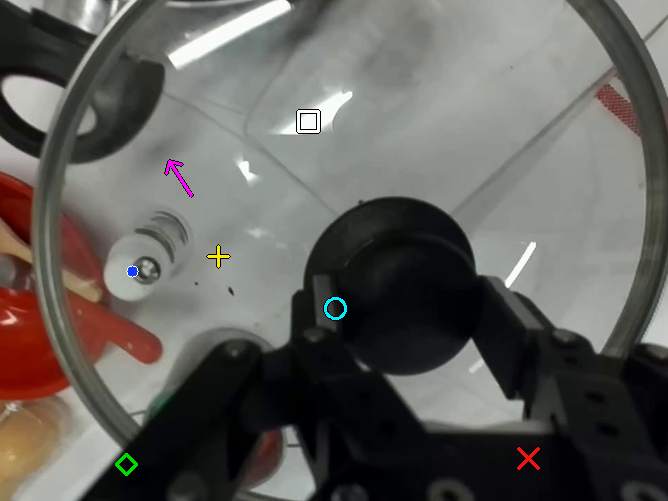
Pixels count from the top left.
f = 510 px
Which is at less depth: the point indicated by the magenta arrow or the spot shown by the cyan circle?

the spot shown by the cyan circle

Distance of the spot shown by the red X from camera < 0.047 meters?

no

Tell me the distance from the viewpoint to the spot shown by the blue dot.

0.30 meters

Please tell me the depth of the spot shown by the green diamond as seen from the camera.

0.08 meters

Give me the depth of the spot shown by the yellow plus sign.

0.36 meters

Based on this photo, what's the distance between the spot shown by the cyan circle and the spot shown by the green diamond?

0.07 meters

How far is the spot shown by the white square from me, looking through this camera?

0.32 meters

